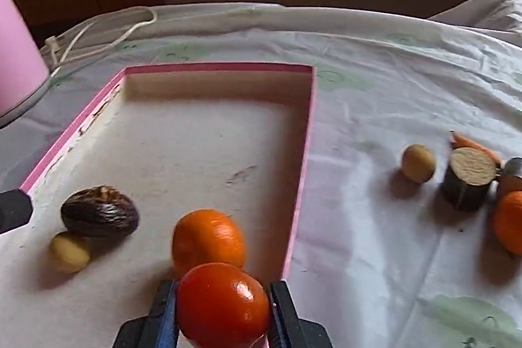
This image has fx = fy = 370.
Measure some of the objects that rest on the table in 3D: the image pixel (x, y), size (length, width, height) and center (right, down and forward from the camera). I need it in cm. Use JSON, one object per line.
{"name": "dark green vegetable piece", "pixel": [103, 211], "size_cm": [4.3, 2.8, 3.8], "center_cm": [-9.6, 3.0, 21.0]}

